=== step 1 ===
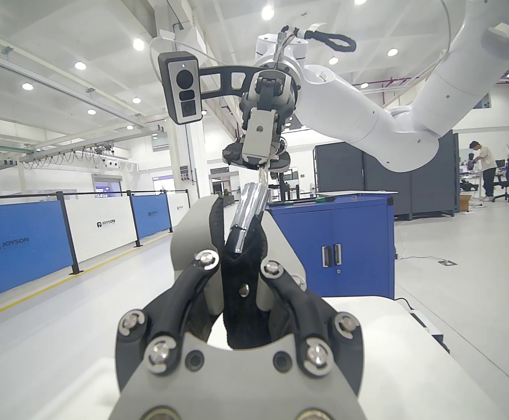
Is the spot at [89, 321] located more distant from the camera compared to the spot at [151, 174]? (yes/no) no
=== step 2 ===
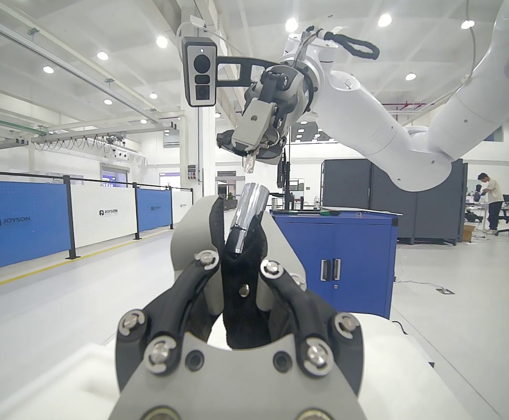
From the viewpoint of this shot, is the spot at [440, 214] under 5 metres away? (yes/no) yes
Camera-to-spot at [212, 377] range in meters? 0.06
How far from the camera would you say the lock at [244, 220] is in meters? 0.12
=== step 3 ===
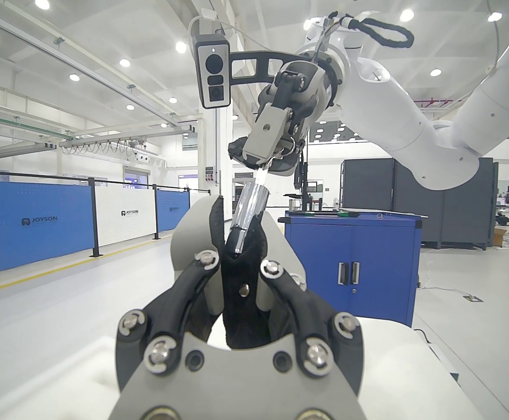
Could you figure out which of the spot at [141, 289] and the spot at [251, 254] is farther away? spot at [141, 289]
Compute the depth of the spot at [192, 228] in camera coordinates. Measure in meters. 0.11
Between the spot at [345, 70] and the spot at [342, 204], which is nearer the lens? spot at [345, 70]
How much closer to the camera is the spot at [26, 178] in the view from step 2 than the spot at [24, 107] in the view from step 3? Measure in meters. 2.33
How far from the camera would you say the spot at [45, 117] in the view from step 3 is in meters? 5.14
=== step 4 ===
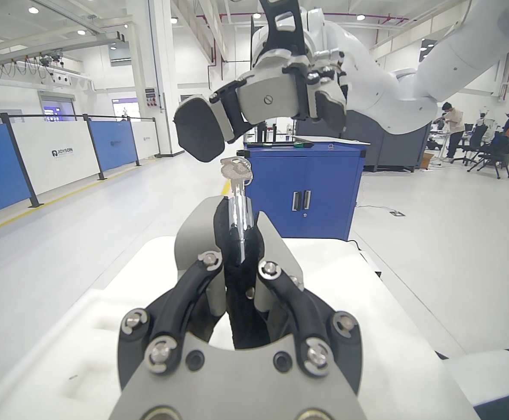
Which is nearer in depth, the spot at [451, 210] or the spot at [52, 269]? spot at [52, 269]
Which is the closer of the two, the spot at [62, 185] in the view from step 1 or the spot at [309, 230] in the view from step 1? spot at [309, 230] in the view from step 1
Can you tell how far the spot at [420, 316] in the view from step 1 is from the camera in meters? 1.26
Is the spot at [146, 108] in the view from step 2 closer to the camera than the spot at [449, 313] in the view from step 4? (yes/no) no
